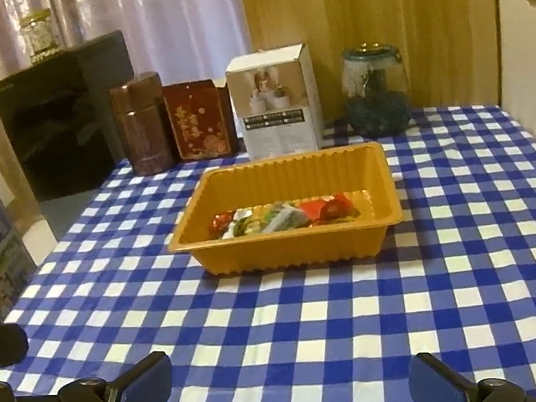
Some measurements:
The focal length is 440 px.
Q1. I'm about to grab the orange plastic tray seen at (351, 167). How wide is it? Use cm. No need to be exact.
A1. 28 cm

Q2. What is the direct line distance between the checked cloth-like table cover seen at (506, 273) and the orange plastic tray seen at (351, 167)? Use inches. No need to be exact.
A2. 11 in

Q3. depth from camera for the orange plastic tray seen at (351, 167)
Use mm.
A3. 636 mm

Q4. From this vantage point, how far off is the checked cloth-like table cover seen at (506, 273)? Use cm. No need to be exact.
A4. 45 cm

